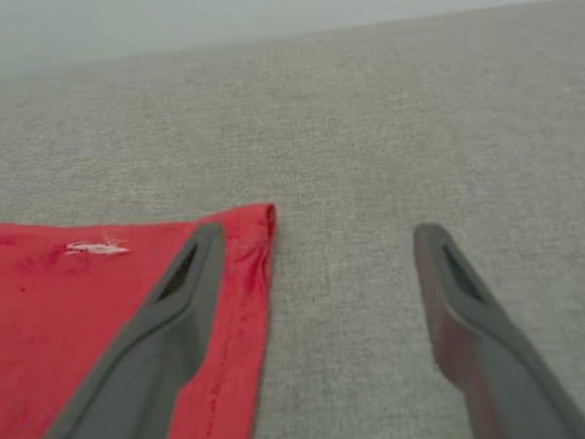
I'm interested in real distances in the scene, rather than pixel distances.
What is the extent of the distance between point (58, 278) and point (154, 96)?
0.486ft

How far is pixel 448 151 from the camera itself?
0.751 ft

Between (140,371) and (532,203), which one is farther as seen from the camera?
(532,203)

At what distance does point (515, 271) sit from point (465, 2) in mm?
409

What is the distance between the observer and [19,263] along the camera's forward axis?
0.707 ft

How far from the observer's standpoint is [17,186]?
262 mm

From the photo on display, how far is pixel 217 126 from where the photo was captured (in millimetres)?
273

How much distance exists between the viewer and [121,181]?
249 millimetres

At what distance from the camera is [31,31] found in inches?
20.38

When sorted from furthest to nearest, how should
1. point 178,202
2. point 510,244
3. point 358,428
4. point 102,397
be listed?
point 178,202, point 510,244, point 358,428, point 102,397

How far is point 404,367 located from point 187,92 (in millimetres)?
223

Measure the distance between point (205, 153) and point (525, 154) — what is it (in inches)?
6.23

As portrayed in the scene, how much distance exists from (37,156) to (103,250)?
0.103m

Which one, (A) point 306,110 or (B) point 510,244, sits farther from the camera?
(A) point 306,110

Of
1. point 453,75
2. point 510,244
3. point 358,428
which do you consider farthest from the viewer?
point 453,75

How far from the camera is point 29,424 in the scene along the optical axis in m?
0.165

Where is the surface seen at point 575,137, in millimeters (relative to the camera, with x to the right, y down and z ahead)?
(137, -40, 226)

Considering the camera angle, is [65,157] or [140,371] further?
[65,157]

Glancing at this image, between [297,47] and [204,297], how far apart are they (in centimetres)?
28.1

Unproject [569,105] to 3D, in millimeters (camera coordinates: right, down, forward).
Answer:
(144, -59, 243)

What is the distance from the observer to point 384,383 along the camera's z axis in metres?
0.159

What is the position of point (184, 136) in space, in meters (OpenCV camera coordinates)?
(-0.060, -0.047, 0.270)

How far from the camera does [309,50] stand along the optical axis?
12.82 inches
